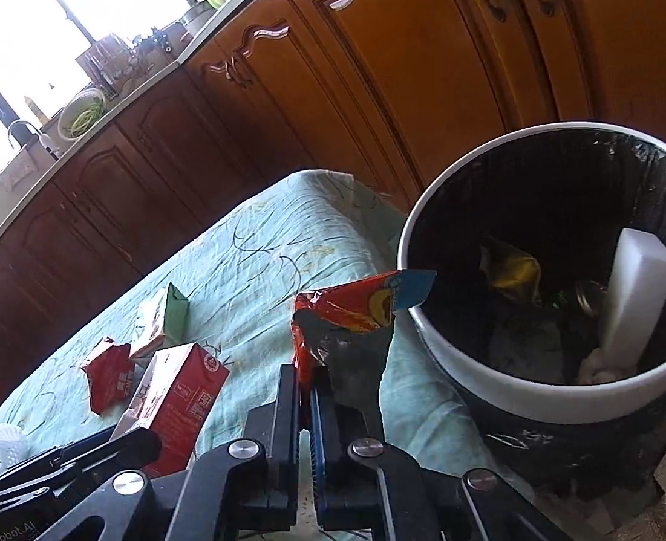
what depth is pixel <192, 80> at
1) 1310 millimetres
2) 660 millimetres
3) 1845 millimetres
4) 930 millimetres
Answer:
1)
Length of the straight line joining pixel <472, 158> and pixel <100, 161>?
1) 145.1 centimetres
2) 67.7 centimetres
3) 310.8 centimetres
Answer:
1)
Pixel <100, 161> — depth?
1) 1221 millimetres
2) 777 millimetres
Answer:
1)
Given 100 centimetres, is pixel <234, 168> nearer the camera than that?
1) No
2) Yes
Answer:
1)
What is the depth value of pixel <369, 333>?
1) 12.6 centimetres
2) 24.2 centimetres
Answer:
1)
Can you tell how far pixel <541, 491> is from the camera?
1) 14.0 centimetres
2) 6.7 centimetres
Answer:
1)
